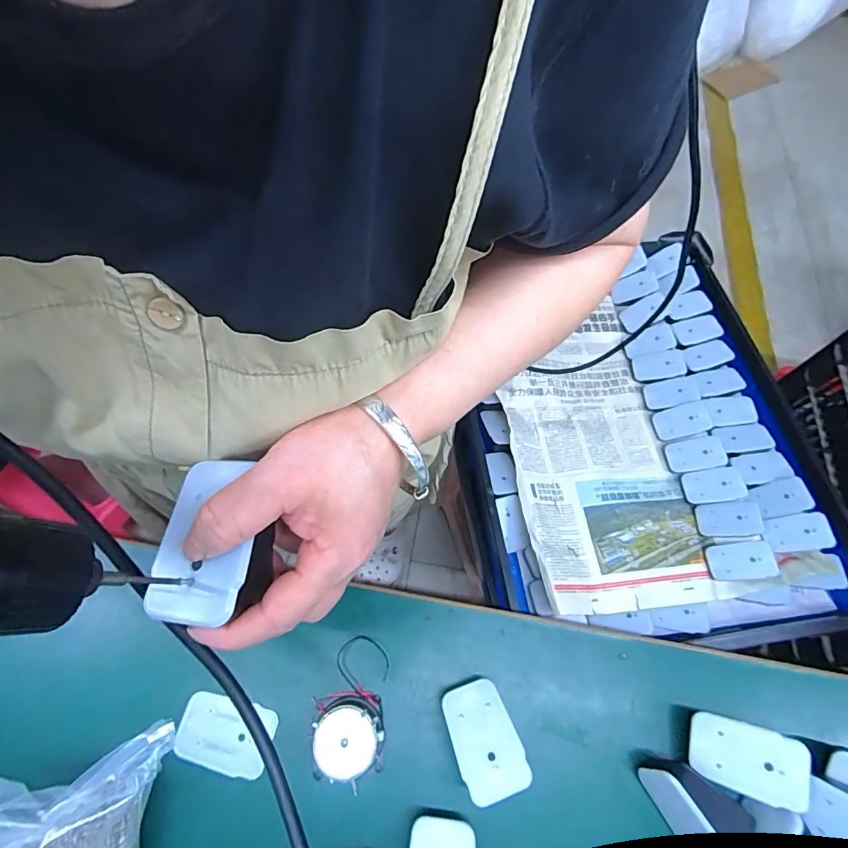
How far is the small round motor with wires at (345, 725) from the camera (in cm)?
34.7
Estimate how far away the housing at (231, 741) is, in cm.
34.8
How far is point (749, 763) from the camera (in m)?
0.327
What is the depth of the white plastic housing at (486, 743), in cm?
34.0
